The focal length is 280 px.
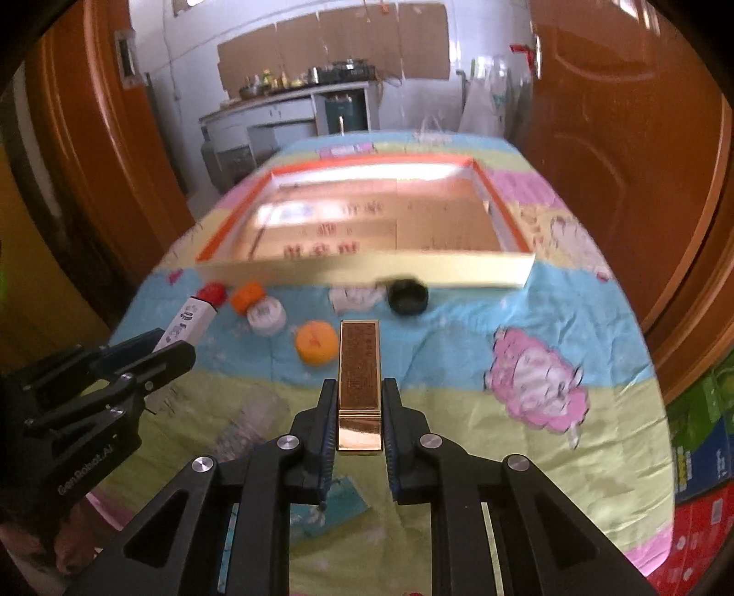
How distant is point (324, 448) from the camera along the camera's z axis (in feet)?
0.25

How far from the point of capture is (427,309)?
20.3 cm

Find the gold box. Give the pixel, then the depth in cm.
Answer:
(359,380), 11.3 cm

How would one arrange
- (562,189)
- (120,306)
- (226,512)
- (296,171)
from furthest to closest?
(562,189)
(296,171)
(120,306)
(226,512)

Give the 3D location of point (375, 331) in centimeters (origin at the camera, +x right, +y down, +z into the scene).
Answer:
(0.6, 0.8, 12.7)

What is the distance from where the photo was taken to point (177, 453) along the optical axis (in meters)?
0.15

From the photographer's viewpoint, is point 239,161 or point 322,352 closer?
point 322,352

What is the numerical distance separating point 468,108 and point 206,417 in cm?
172.9

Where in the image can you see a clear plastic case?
(247, 422)

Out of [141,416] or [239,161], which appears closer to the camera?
[141,416]

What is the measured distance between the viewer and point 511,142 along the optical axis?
1229 millimetres

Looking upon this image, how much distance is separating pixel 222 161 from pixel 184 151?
2.985ft

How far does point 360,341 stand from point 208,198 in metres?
2.65

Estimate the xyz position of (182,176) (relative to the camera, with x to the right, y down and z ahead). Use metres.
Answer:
(-1.852, -1.421, 2.239)

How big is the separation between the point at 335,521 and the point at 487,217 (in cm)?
30.3

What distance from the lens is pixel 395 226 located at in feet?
0.90

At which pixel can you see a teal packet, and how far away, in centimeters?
[334, 504], 11.6 centimeters

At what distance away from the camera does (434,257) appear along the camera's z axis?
0.20 metres

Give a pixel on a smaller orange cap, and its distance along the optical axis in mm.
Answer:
[247,296], 207 mm

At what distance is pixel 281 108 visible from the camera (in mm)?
1344

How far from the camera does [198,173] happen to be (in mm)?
2221
